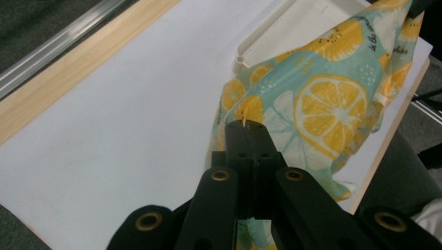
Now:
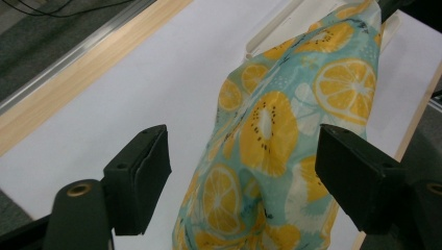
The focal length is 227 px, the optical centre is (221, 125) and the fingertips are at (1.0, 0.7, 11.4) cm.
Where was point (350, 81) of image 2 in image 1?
[335, 106]
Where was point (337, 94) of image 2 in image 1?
[316, 116]
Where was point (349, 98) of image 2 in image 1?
[327, 125]
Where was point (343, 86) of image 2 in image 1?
[325, 110]
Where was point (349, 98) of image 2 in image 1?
[327, 125]
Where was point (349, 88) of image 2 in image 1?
[331, 113]
